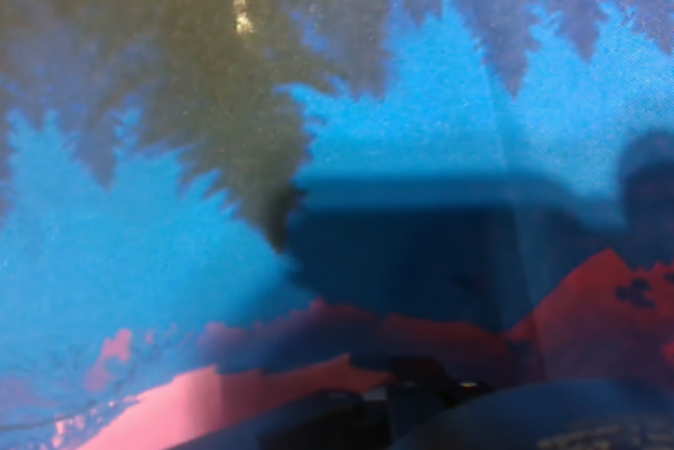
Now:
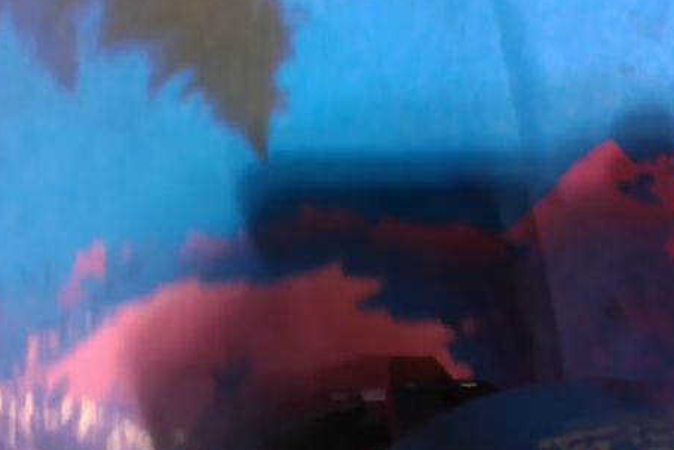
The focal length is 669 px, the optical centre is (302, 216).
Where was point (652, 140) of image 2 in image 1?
[647, 248]
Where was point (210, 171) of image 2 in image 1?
[229, 263]
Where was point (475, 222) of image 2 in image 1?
[478, 319]
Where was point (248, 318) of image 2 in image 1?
[260, 403]
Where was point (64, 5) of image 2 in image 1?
[105, 111]
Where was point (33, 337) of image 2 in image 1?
[56, 413]
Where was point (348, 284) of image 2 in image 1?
[355, 374]
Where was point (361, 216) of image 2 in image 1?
[370, 309]
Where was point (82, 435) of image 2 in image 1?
out of view
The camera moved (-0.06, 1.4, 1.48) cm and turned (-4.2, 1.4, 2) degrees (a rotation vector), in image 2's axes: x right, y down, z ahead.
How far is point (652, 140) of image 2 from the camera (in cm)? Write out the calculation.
In image 1: (647, 248)
Lens distortion: small
With the camera's turn undone = (647, 248) rotated by (4.2, -1.4, -2) degrees = (627, 187)
Disparity in y = 187 - 140 = 47 px
Pixels from centre = 187 - 216 = -29 px
Depth = (focal length · move down - pixels from centre · move ahead) / disparity = (669 · 1.4 - (-29) · 1.48) / 47 = (936.6 - (-42.92)) / 47 = 979.52 / 47 = 20.8 cm
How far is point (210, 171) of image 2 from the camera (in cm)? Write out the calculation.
In image 1: (229, 263)
Lens distortion: small
With the camera's turn undone = (229, 263) rotated by (4.2, -1.4, -2) degrees = (213, 217)
Disparity in y = 217 - 171 = 46 px
Pixels from centre = 217 - 216 = 1 px
Depth = (focal length · move down - pixels from centre · move ahead) / disparity = (669 · 1.4 - 1 · 1.48) / 46 = (936.6 - 1.48) / 46 = 935.12 / 46 = 20.3 cm
